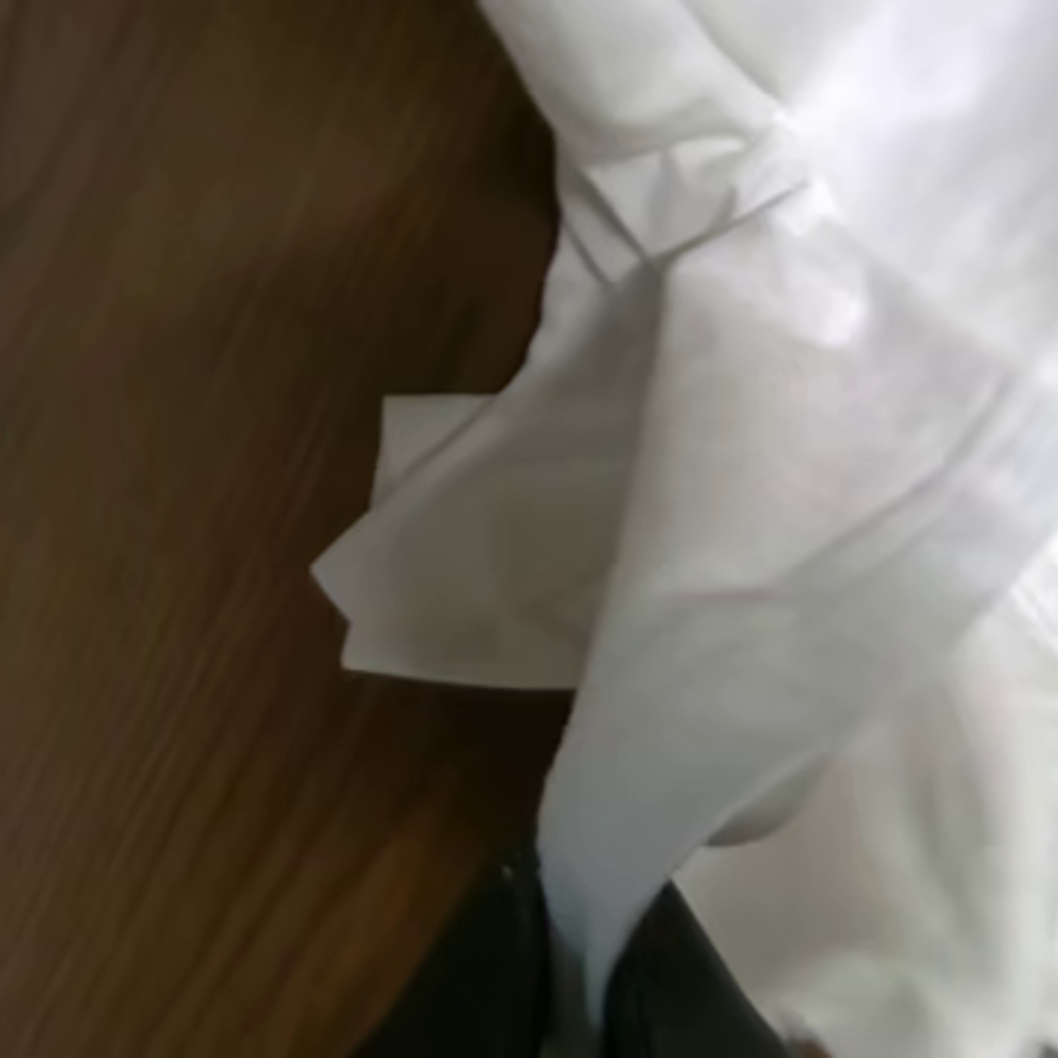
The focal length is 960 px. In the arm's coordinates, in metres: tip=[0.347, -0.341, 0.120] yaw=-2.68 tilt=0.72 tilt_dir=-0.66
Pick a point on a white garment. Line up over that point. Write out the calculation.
White garment: at (968, 495)
Where the gripper would land: (770, 779)
Gap right in the picture ≈ 0.044 m
Gap up in the picture ≈ 0.059 m
Picture right, in the arm's axes = (cos(yaw), sin(yaw)) = (cos(-2.68), sin(-2.68)) = (-0.895, -0.445)
Picture up, in the arm's axes = (-sin(yaw), cos(yaw)) = (0.445, -0.895)
Move = gap right × picture right + gap up × picture up = 0.044 × (-0.895, -0.445) + 0.059 × (0.445, -0.895) = (-0.013, -0.072) m
Goal = tip + move = (0.347, -0.341) + (-0.013, -0.072) = (0.334, -0.413) m
Distance to move = √((-0.013)² + (-0.072)²) = 0.073 m
Lined up before moving (within 0.02 m)? 0.073 ≥ 0.02, so no
